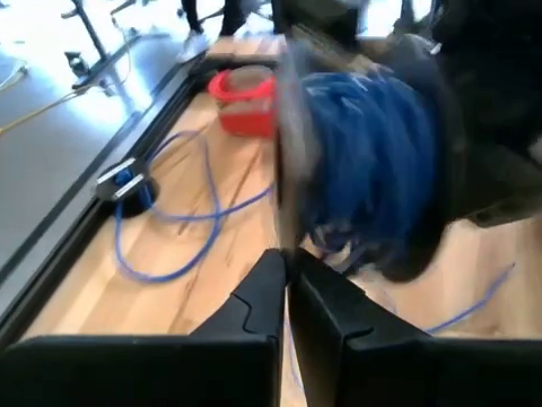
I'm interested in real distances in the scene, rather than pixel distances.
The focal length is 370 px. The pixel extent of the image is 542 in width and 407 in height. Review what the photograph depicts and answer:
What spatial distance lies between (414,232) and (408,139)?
0.03 m

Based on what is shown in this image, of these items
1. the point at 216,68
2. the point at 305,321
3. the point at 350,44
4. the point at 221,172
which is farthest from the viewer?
the point at 216,68

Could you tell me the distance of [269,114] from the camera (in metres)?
0.45

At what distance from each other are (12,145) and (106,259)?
2.45 metres

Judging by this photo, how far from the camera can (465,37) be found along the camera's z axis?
0.14 m

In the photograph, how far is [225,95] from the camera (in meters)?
0.46

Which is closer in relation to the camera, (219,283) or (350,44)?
(350,44)

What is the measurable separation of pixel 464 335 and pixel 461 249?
0.265 ft

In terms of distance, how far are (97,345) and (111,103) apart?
276.9cm

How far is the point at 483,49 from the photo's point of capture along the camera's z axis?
0.467 feet

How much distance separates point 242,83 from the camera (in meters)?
0.50

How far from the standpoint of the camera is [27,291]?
13.78 inches

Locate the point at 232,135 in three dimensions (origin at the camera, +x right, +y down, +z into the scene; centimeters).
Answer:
(-5.4, -9.4, 50.0)

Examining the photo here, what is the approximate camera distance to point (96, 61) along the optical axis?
9.451 feet

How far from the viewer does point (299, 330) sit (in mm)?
85

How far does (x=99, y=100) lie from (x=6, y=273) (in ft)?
4.78

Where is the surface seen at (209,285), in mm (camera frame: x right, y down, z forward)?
(-60, 79, 348)

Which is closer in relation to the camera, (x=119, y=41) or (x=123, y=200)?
(x=123, y=200)

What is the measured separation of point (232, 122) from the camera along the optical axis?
46.9 centimetres

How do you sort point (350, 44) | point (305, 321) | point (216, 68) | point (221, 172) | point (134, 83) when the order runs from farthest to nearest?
point (134, 83)
point (216, 68)
point (221, 172)
point (350, 44)
point (305, 321)

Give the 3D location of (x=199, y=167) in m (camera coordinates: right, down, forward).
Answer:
(-0.093, -0.046, 0.465)

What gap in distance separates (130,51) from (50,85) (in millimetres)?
706

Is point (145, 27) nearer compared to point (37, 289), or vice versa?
point (37, 289)
